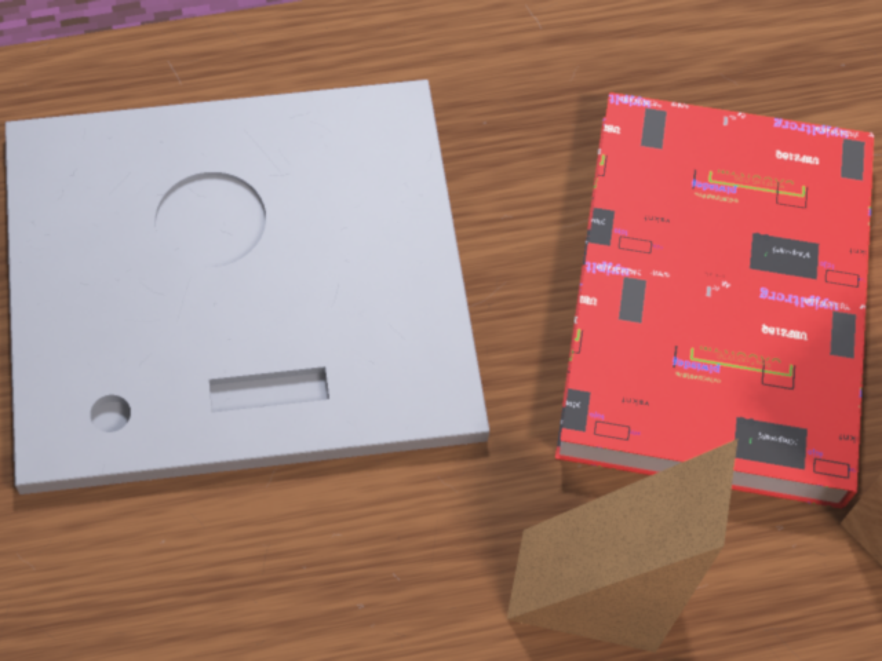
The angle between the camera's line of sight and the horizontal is 63 deg.
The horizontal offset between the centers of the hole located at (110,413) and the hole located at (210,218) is 10.9 cm.
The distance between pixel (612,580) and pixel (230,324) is 22.1 cm.
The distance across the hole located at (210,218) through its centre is 5.3 cm.
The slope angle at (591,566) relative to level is 65 deg.
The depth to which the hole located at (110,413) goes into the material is 0.8 cm.
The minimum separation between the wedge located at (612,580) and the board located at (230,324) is 4.5 cm.
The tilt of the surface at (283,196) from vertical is 90 deg.
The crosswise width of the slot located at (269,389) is 1.7 cm.
